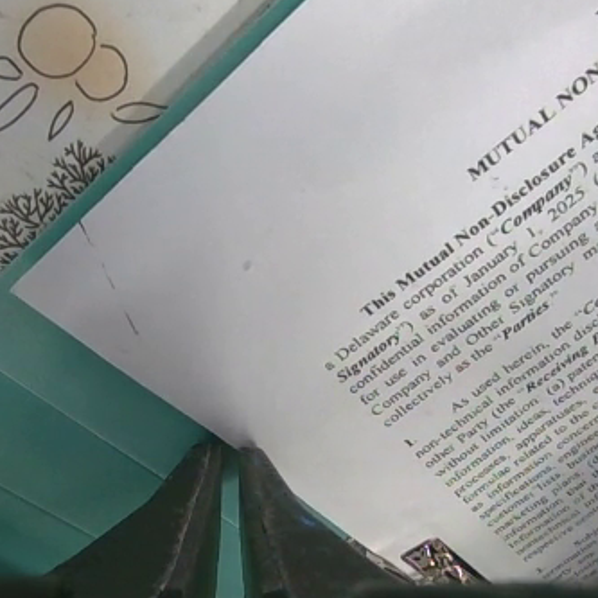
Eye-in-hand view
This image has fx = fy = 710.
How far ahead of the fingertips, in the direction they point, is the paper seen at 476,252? Around 2.0 centimetres.
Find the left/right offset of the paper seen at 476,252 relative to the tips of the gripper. 4.7 centimetres to the right.
